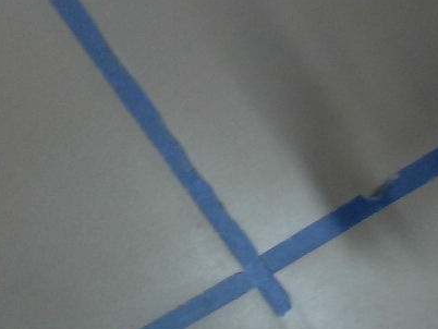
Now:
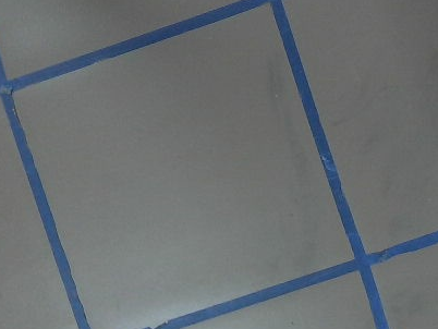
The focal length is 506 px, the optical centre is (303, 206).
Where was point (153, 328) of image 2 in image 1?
[364, 196]
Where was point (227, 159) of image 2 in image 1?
out of view
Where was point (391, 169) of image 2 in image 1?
out of view
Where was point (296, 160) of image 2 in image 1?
out of view
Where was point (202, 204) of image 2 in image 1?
out of view
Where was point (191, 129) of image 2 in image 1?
out of view
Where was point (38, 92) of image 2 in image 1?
out of view
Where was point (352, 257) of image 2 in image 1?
out of view
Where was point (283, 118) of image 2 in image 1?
out of view
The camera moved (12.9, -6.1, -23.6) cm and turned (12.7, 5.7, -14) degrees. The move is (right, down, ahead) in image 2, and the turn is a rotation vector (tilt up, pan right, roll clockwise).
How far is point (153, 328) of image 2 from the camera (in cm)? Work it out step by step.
Same point in image 1: (364, 196)
Lens distortion: small
Corrected for the turn = (364, 196) rotated by (-12.7, -5.7, 14) degrees = (301, 317)
Shift in x = 301 - 153 = 148 px
Pixels from centre = 301 - 303 = -2 px
Depth = (focal length · move right - pixels from centre · move ahead) / shift = (506 · 12.9 - (-2) · (-23.6)) / 148 = (6527.4 - 47.2) / 148 = 6480.2 / 148 = 43.8 cm
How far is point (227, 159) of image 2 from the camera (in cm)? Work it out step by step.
Same point in image 1: out of view, so can't triangulate
Estimated depth ≈ 42.9 cm
